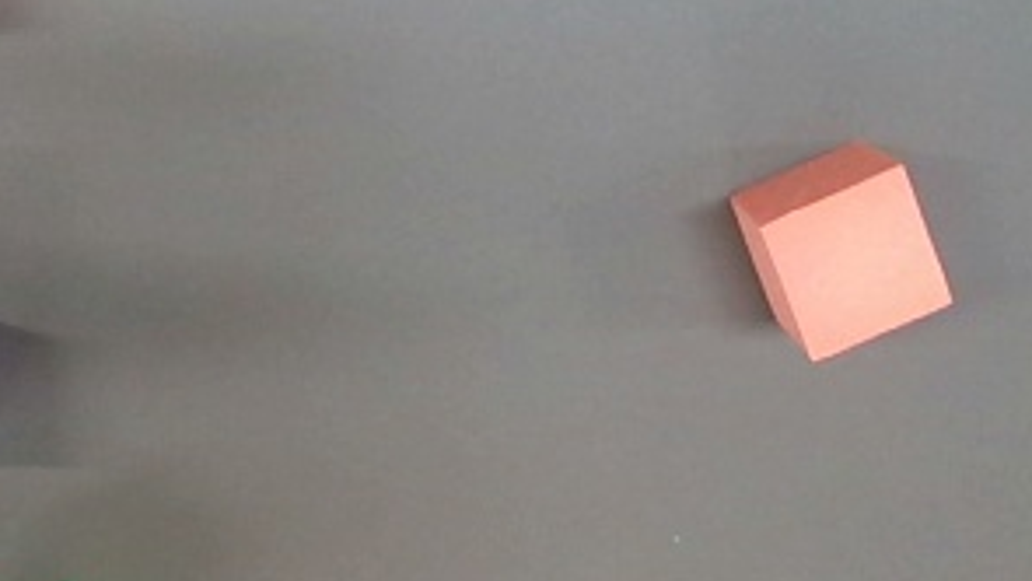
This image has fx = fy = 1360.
<question>Not the length, the width: how wide is the orange cube? (in centimetres)</question>
<answer>6.5 cm.</answer>
<question>How far from the camera would you say the orange cube is? (in centimetres)</question>
<answer>52.6 cm.</answer>
